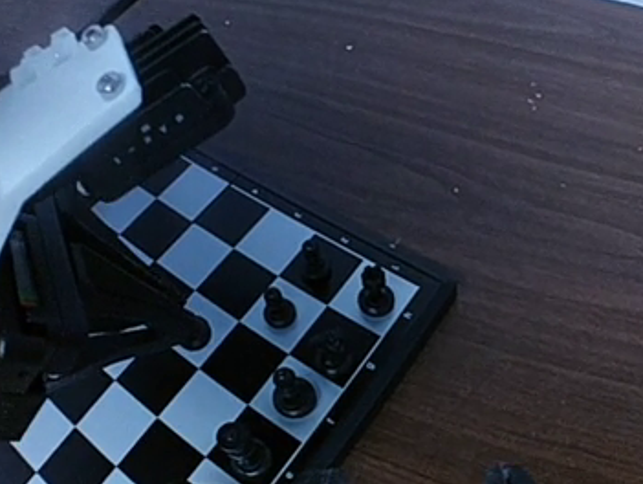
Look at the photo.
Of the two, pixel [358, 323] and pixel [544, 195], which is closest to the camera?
pixel [358, 323]
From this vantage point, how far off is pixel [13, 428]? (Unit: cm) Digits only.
17.4
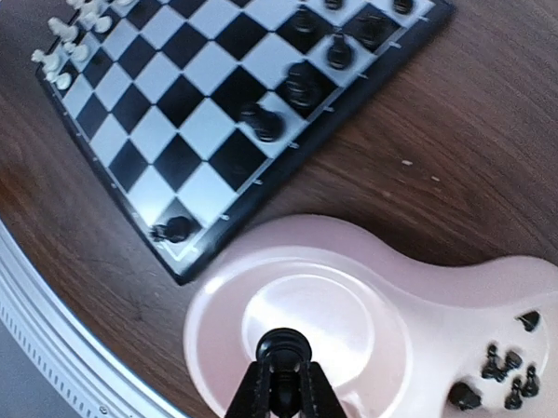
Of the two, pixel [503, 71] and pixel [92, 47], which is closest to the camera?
pixel [503, 71]
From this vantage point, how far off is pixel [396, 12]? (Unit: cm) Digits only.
17.5
